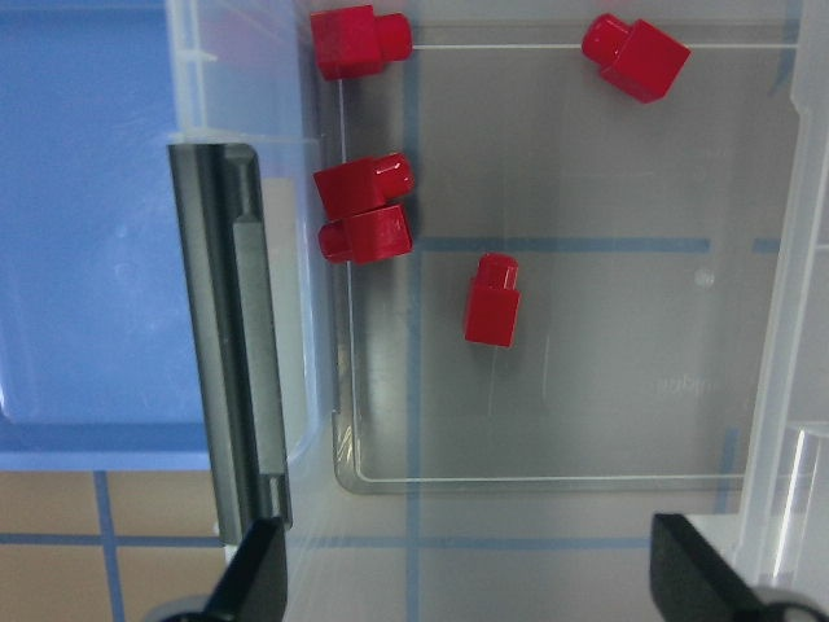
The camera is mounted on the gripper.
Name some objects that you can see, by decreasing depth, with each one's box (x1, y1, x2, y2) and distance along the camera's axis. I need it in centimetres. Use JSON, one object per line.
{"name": "blue plastic tray", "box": [0, 1, 209, 469], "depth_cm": 43.8}
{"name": "clear plastic bin", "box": [167, 0, 829, 621], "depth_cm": 42.9}
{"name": "red plastic block", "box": [465, 253, 521, 347], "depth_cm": 38.4}
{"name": "red plastic block", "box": [319, 205, 412, 264], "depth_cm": 37.4}
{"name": "red plastic block", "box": [313, 153, 414, 220], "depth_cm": 37.0}
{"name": "red plastic block", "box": [582, 14, 690, 102], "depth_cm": 35.4}
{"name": "red plastic block", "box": [311, 5, 412, 80], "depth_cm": 35.1}

